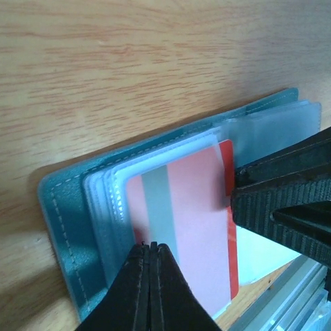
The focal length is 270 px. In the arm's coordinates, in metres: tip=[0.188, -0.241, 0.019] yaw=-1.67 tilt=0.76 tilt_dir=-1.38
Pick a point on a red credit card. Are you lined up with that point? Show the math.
Red credit card: pixel (188, 221)
Spot straight below the gripper: (129, 245)
Error right in the picture ≈ 0.021 m
Error up in the picture ≈ 0.007 m
Picture right, in the arm's axes = (cos(yaw), sin(yaw)) = (cos(-1.67), sin(-1.67)) = (-0.099, -0.995)
Picture up, in the arm's axes = (-sin(yaw), cos(yaw)) = (0.995, -0.099)
Move = error right * picture right + error up * picture up = 0.021 * (-0.099, -0.995) + 0.007 * (0.995, -0.099) = (0.005, -0.022) m
New position = tip + move = (0.188, -0.241) + (0.005, -0.022) = (0.193, -0.263) m
Length of the move = sqrt(0.005^2 + (-0.022)^2) = 0.023 m
Lined up (within 0.02 m)? 0.023 >= 0.02, so no
